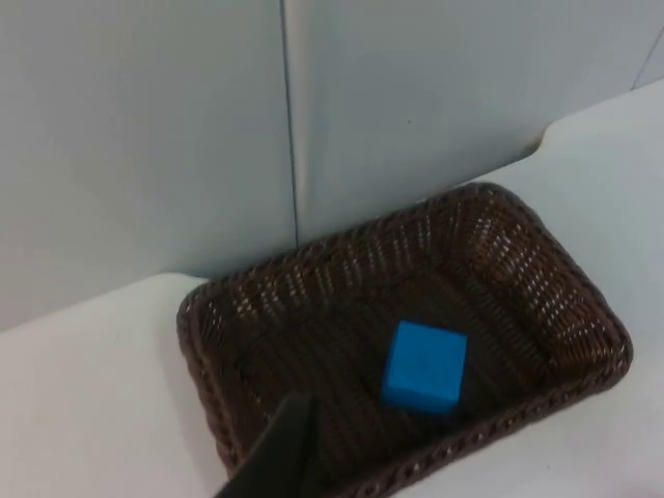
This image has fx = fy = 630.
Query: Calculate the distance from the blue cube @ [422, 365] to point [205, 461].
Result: 0.175 m
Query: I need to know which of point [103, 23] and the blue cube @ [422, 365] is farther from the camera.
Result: the blue cube @ [422, 365]
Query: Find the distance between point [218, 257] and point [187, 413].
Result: 0.148 m
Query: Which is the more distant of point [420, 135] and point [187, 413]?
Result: point [420, 135]
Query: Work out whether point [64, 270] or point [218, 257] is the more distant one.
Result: point [218, 257]
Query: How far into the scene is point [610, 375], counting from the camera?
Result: 0.441 m
